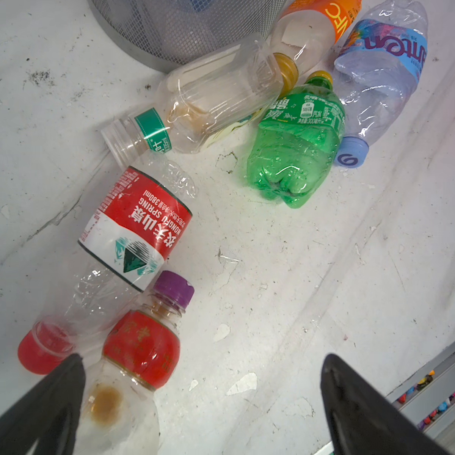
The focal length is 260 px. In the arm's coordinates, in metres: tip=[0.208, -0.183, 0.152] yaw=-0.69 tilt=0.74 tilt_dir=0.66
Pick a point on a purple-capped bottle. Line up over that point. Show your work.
Purple-capped bottle: at (141, 351)
Spot straight below the gripper: (177, 334)
Error right in the picture ≈ -0.024 m
Error up in the picture ≈ -0.008 m
Picture right, in the arm's axes = (cos(yaw), sin(yaw)) = (cos(-0.69), sin(-0.69)) = (0.771, -0.637)
Picture up, in the arm's axes = (-sin(yaw), cos(yaw)) = (0.637, 0.771)
Move = error right × picture right + error up × picture up = -0.024 × (0.771, -0.637) + (-0.008) × (0.637, 0.771) = (-0.024, 0.009) m
Goal = tip + move = (0.208, -0.183) + (-0.024, 0.009) = (0.184, -0.174) m
Distance to move = √((-0.024)² + 0.009²) = 0.026 m
Lined up to begin with (within 0.02 m)? 0.026 ≥ 0.02, so no
